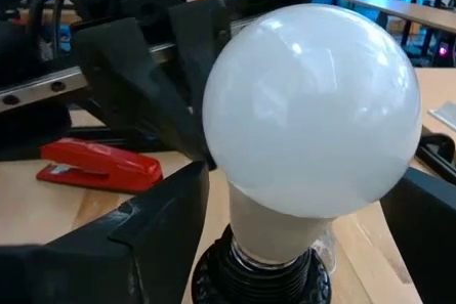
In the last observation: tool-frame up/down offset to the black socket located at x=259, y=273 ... down: 3.5 cm
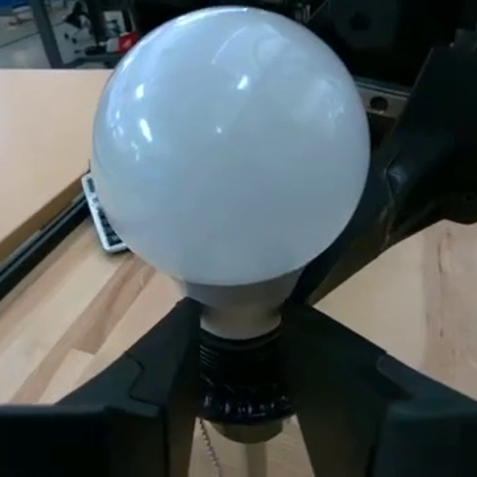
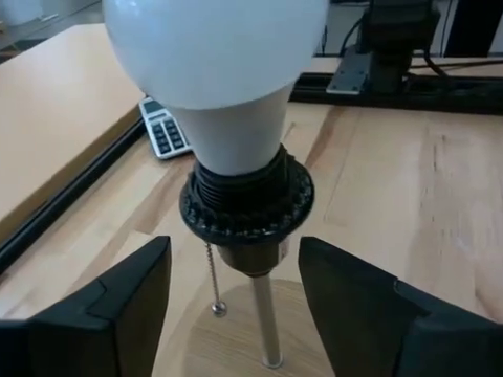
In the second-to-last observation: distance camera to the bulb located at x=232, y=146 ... 7.2 cm
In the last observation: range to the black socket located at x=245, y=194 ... 11.4 cm
